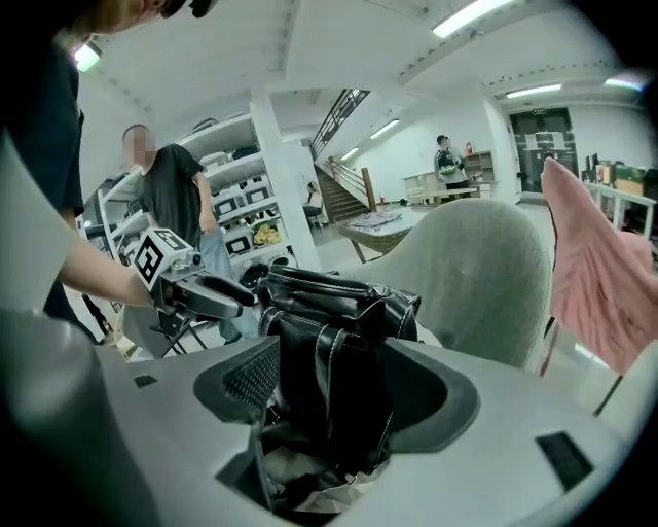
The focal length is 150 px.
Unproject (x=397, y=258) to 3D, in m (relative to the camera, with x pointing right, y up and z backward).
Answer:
(0.160, 0.010, -0.354)

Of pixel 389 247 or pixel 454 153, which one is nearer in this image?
pixel 389 247

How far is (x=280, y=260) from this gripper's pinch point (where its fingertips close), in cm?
171.1

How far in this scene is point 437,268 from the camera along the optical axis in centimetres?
26.7

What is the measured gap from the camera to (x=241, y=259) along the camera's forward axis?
1.42m

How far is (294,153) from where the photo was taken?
11.183 feet

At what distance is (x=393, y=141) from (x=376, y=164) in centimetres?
106.0

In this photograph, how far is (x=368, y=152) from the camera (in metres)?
4.96

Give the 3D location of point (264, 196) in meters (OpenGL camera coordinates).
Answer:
(-0.676, 0.690, -1.459)

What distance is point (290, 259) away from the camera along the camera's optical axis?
5.656 ft

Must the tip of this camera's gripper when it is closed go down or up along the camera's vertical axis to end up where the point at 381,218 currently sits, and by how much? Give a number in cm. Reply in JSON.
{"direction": "up", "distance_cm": 31.6}

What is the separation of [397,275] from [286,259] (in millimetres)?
1523

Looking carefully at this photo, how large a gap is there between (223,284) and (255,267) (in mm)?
1585

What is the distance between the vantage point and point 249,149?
1.26 m

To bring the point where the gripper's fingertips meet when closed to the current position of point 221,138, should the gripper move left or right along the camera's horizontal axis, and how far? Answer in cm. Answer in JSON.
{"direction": "left", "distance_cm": 112.3}

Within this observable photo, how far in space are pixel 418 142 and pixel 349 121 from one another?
2.11m

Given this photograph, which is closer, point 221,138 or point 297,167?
point 221,138

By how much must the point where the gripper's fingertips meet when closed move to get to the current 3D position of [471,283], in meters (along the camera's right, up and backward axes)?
(0.223, 0.022, -0.082)

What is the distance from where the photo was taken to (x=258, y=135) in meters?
1.13

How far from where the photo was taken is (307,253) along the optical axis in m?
1.76

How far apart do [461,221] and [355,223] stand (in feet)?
2.56

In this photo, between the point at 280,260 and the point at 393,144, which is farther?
the point at 393,144

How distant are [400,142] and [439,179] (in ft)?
6.15

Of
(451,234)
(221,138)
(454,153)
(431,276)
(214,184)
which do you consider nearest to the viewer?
(451,234)

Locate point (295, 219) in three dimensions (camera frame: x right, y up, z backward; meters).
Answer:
(-0.373, 0.464, -1.609)

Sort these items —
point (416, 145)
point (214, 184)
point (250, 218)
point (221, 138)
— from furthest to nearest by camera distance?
point (416, 145)
point (250, 218)
point (214, 184)
point (221, 138)

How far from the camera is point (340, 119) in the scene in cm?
394.8
